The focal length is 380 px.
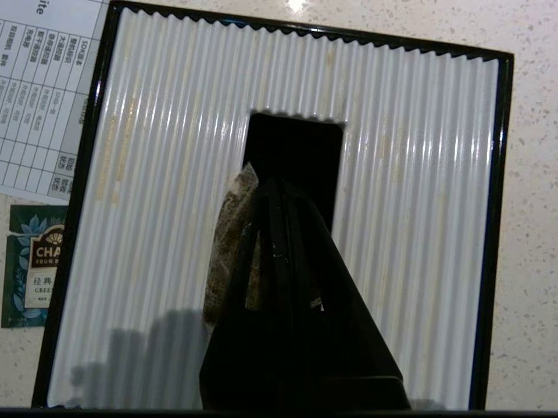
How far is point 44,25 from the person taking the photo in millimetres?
277

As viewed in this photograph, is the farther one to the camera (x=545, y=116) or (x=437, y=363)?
(x=545, y=116)

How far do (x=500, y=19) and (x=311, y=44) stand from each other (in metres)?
0.230

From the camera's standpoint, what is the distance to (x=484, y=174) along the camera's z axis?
0.125 m

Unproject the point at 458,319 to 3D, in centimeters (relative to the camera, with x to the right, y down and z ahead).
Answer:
(5.6, 3.5, 12.2)

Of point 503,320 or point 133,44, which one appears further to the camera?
point 503,320

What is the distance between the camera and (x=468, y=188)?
125 millimetres

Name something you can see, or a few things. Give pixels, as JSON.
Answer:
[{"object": "small grey-brown mesh tea bag", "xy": [226, 244]}]

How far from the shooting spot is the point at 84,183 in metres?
0.121

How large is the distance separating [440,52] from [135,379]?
0.475 feet

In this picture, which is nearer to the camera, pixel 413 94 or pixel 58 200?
pixel 413 94

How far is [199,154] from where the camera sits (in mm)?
124

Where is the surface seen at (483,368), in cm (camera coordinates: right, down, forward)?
(6.7, 5.3, 13.0)

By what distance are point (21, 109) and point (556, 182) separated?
39.2 cm

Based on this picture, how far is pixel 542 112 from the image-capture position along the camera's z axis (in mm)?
284

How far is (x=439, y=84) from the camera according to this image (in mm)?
130

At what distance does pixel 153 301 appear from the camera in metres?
0.116
